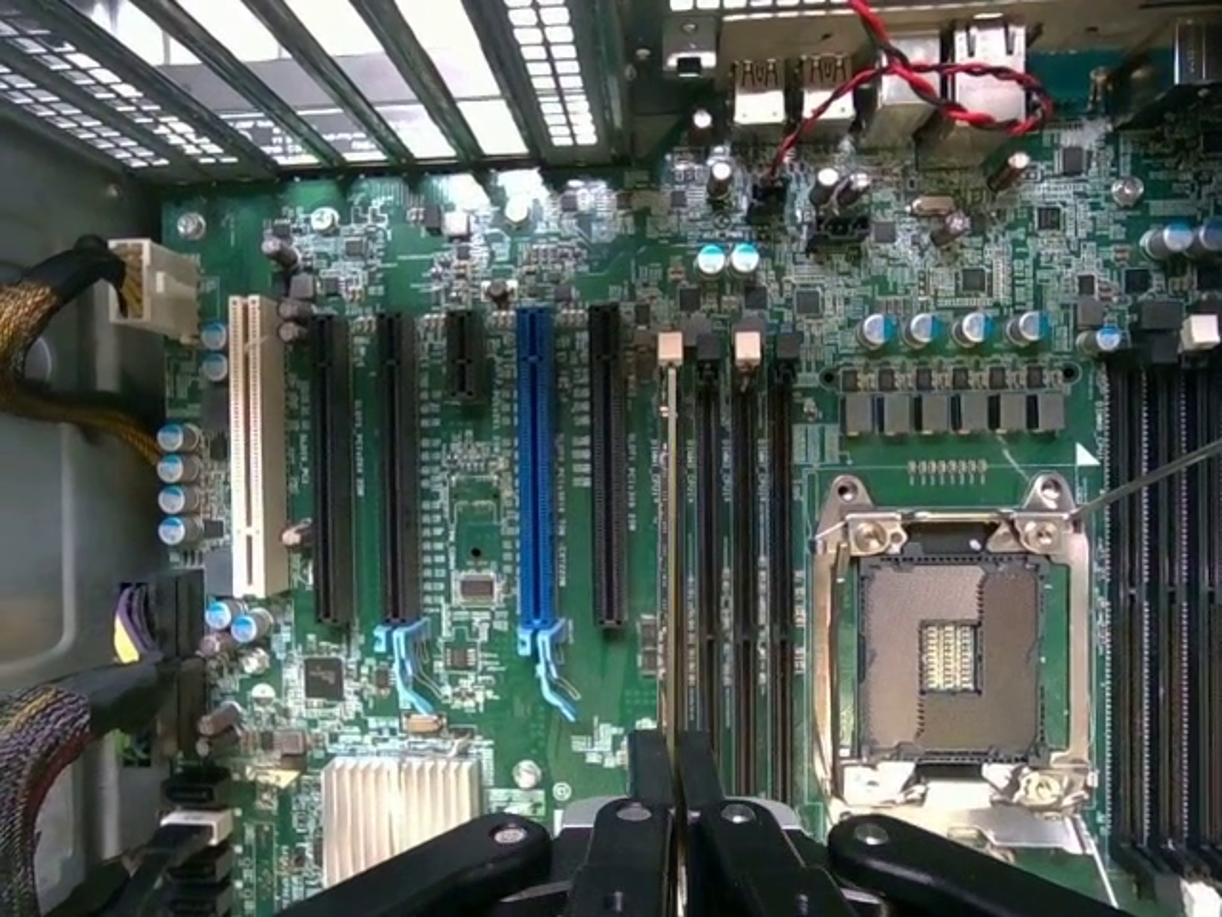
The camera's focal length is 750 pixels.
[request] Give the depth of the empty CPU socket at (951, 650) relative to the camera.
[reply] 8.3 inches.
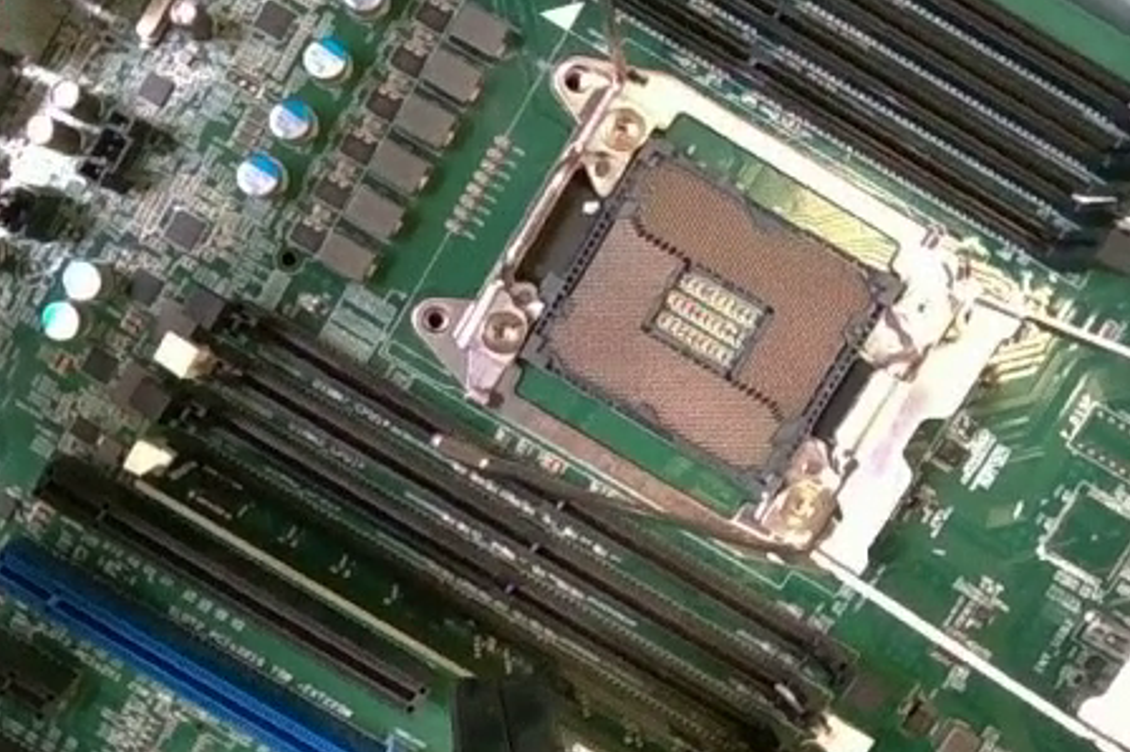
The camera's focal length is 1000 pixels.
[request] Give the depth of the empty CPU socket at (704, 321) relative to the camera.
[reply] 8.0 inches.
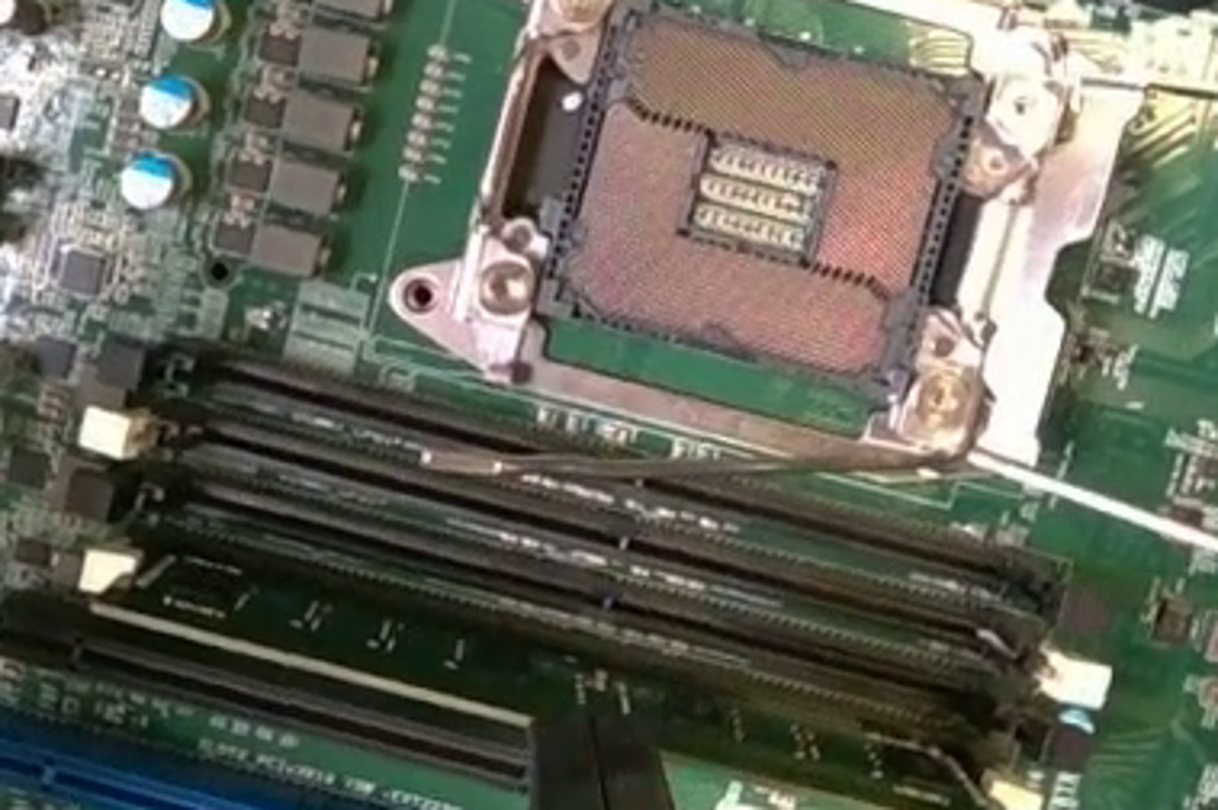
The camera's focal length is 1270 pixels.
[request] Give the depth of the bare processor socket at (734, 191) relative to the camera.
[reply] 7.8 inches.
